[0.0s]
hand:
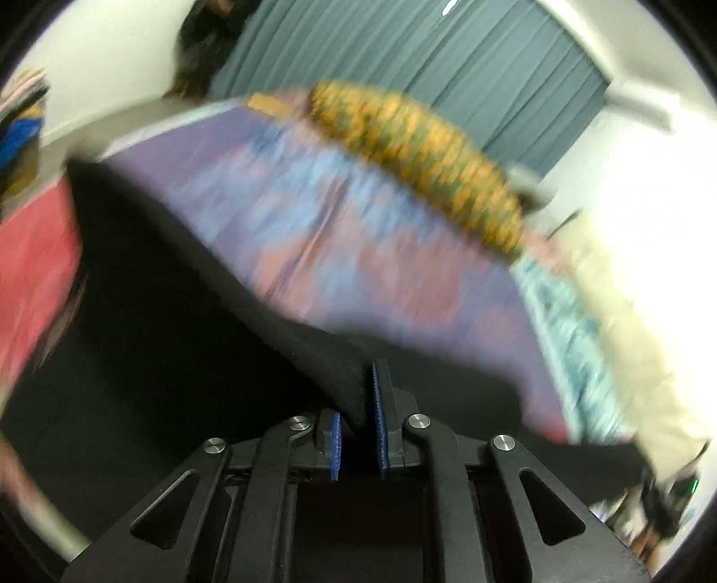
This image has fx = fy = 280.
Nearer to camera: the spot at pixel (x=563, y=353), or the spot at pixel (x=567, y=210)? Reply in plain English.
The spot at pixel (x=563, y=353) is nearer the lens.
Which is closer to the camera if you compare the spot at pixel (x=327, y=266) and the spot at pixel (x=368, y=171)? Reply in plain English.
The nearer one is the spot at pixel (x=327, y=266).
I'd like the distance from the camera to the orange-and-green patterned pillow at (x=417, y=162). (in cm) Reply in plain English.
Looks like 79.5 cm.
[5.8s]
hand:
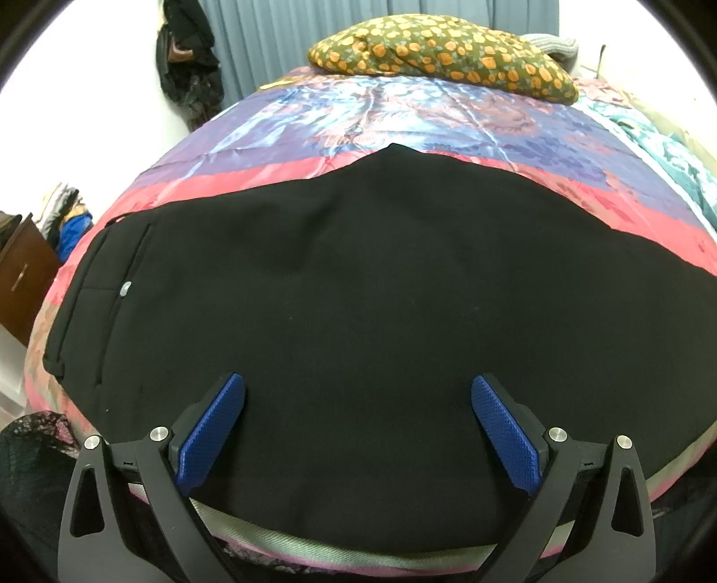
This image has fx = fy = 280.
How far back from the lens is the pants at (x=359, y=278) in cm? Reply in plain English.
That's 13.7 cm.
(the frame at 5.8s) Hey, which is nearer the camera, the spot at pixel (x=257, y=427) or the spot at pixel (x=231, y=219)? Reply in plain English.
The spot at pixel (x=257, y=427), I think.
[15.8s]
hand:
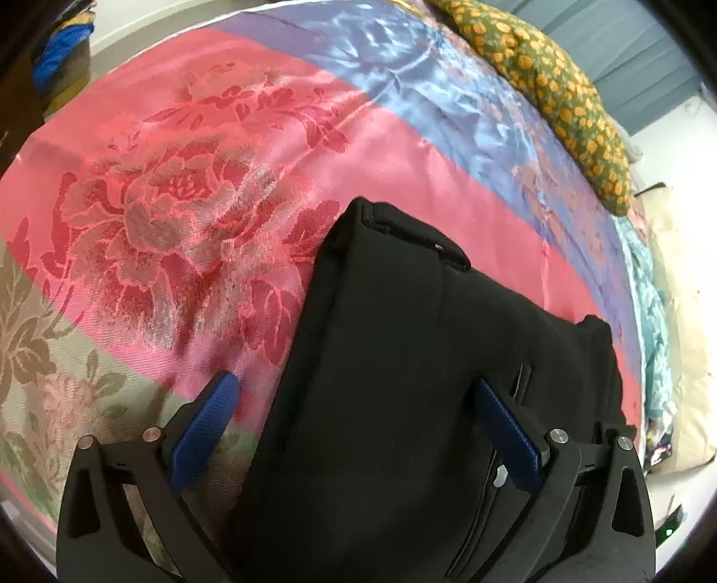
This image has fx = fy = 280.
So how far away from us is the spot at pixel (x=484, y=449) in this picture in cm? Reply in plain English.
About 9.7 cm.
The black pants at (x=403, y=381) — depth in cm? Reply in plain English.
Roughly 9.1 cm from the viewpoint.
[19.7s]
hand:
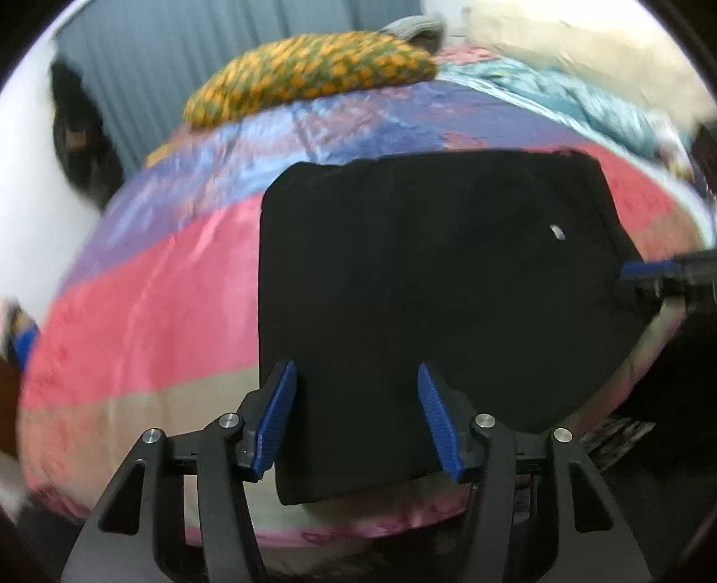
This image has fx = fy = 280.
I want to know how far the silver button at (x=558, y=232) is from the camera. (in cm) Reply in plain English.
Roughly 14.8 cm.
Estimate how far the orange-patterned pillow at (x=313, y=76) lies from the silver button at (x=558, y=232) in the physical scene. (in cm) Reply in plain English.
Roughly 92.2 cm in a straight line.
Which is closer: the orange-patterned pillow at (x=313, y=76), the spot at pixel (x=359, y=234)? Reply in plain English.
The spot at pixel (x=359, y=234), I think.
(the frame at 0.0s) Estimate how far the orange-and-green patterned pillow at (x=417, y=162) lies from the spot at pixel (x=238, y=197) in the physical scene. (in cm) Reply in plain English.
That's roughly 60.6 cm.
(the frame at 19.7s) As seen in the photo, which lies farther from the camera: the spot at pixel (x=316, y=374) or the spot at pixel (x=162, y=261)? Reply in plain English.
The spot at pixel (x=162, y=261) sits farther back.
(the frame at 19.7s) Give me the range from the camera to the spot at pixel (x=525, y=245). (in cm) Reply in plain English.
I'd say 14.6 cm.
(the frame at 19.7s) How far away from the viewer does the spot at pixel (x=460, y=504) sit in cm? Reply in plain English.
10.6 cm, roughly.
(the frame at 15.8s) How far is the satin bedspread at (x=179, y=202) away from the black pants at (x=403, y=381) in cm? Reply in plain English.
It's about 11.6 cm.
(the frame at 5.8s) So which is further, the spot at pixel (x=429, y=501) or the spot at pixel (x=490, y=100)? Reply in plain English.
Farther: the spot at pixel (x=490, y=100)
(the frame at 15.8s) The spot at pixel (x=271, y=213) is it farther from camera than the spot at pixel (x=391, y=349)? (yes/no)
Yes
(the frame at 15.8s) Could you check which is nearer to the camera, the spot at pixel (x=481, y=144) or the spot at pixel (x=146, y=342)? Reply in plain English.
Pretty sure it's the spot at pixel (x=146, y=342).
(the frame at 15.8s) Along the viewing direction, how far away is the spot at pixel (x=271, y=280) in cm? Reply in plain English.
10.4 cm from the camera.
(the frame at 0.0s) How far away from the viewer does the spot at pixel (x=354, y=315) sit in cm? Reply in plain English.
The spot at pixel (x=354, y=315) sits about 39.8 cm away.
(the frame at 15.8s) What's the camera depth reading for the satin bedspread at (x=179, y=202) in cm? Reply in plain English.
It's roughly 9.7 cm from the lens.
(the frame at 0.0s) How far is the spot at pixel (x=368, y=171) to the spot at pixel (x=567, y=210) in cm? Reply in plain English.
Looks like 178.7 cm.
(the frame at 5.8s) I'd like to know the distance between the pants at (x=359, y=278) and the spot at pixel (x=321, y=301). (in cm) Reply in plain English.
My estimate is 2.2 cm.
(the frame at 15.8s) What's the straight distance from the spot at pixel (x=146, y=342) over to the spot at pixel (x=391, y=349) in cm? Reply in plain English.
The distance is about 9.0 cm.
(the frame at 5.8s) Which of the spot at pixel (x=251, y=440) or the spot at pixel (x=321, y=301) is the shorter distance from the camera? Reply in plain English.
Pretty sure it's the spot at pixel (x=251, y=440).
